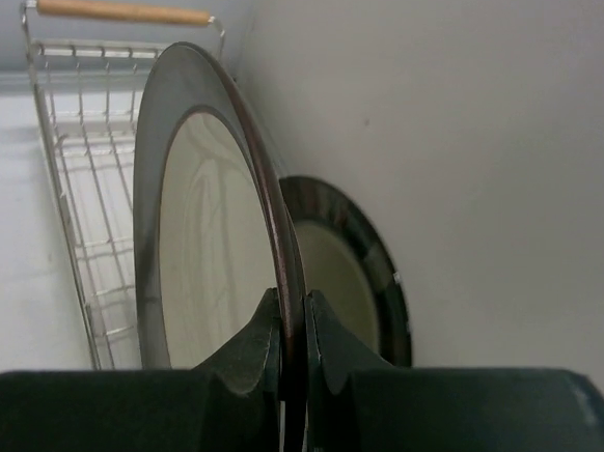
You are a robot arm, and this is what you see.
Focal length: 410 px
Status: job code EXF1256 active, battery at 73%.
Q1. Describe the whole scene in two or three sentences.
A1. A dark gripper at the bottom of the view is closed around the edge of a cream plate with a dark rim. Another round, dark-rimmed item is partly visible behind it, next to a large pale surface. On the left stands a white wire rack with a wooden bar across its top.

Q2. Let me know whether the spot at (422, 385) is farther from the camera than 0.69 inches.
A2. yes

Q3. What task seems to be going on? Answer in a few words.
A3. Handling a plate by a rack

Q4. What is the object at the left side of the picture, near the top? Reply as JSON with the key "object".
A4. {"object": "white wire rack with a wooden bar"}

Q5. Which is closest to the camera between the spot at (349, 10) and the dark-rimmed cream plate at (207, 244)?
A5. the dark-rimmed cream plate at (207, 244)

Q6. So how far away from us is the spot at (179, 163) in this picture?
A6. 9.0 inches

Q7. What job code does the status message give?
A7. The job code is EXF1256.

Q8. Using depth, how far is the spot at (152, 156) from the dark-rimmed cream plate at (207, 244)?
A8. 2.8 inches

